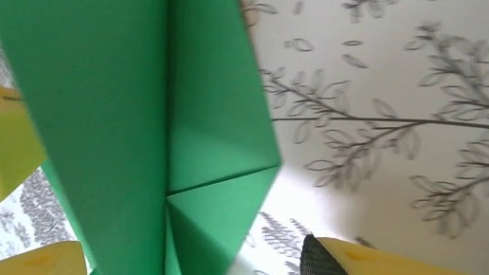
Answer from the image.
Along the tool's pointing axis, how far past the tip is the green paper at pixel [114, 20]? Around 0.9 inches forward.
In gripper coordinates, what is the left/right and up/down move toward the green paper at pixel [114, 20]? Go 0.8 inches to the left and 2.1 inches up.
